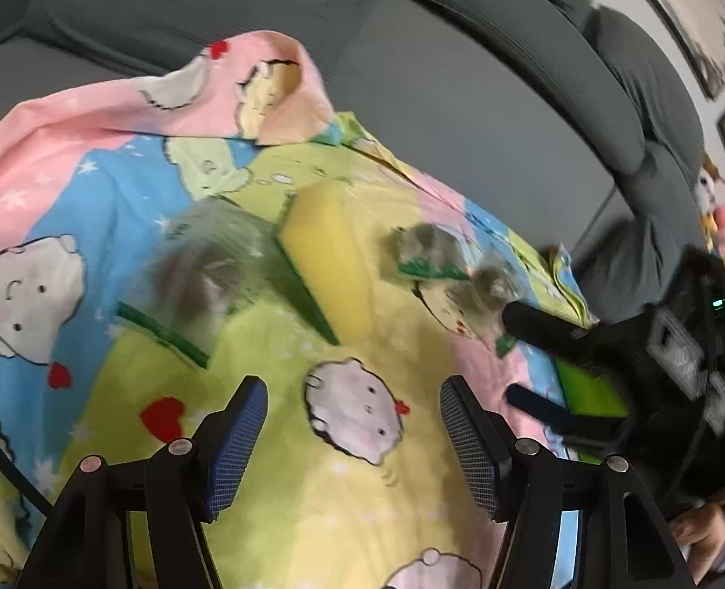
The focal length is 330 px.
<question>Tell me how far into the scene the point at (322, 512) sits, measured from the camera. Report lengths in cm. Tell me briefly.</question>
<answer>The distance from the camera to the point at (322, 512) is 14.4 centimetres.</answer>
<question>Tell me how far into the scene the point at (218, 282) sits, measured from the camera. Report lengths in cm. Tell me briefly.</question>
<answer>The distance from the camera to the point at (218, 282) is 15.6 centimetres.</answer>
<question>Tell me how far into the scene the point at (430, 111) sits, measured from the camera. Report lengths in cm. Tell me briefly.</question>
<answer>The distance from the camera to the point at (430, 111) is 56.0 centimetres.</answer>
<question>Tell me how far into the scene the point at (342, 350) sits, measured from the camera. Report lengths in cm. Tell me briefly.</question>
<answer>The distance from the camera to the point at (342, 350) is 22.7 centimetres.</answer>
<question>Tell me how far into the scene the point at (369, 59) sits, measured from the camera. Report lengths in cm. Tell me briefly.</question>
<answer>The distance from the camera to the point at (369, 59) is 50.2 centimetres.</answer>
